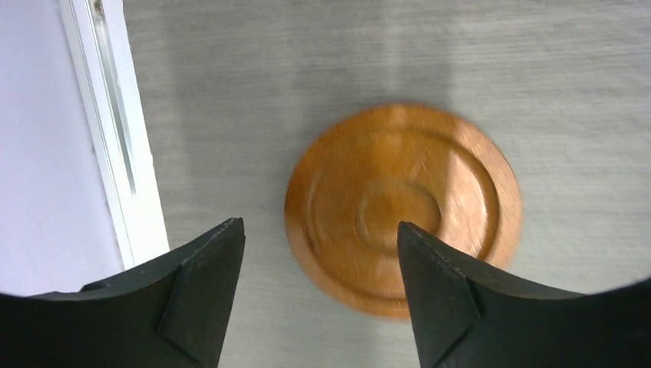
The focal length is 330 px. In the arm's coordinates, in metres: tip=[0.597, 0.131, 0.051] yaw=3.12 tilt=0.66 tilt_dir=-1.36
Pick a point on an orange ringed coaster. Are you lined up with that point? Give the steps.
Orange ringed coaster: at (402, 207)
Where the gripper would land if lowered vertically: (326, 213)
Gap right in the image ≈ 0.037 m
Gap up in the image ≈ 0.006 m
Image right, in the arm's axes = (cos(yaw), sin(yaw)) = (cos(3.12), sin(3.12)) = (-1.000, 0.022)
Image up, in the arm's axes = (-sin(yaw), cos(yaw)) = (-0.022, -1.000)
Move = gap right · image right + gap up · image up = 0.037 · (-1.000, 0.022) + 0.006 · (-0.022, -1.000) = (-0.037, -0.005) m
Goal = tip + move = (0.597, 0.131) + (-0.037, -0.005) = (0.560, 0.126) m
Distance to move = √((-0.037)² + (-0.005)²) = 0.037 m
Lined up (within 0.02 m)? 0.037 ≥ 0.02, so no
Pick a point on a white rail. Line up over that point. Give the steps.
White rail: at (116, 154)
Where the gripper would land if lowered vertically: (326, 213)
Gap right in the image ≈ -0.134 m
Gap up in the image ≈ 0.024 m
Image right, in the arm's axes = (cos(yaw), sin(yaw)) = (cos(3.12), sin(3.12)) = (-1.000, 0.022)
Image up, in the arm's axes = (-sin(yaw), cos(yaw)) = (-0.022, -1.000)
Move = gap right · image right + gap up · image up = -0.134 · (-1.000, 0.022) + 0.024 · (-0.022, -1.000) = (0.133, -0.027) m
Goal = tip + move = (0.597, 0.131) + (0.133, -0.027) = (0.730, 0.104) m
Distance to move = √(0.133² + (-0.027)²) = 0.136 m
Lined up before moving (within 0.02 m)? 0.136 ≥ 0.02, so no
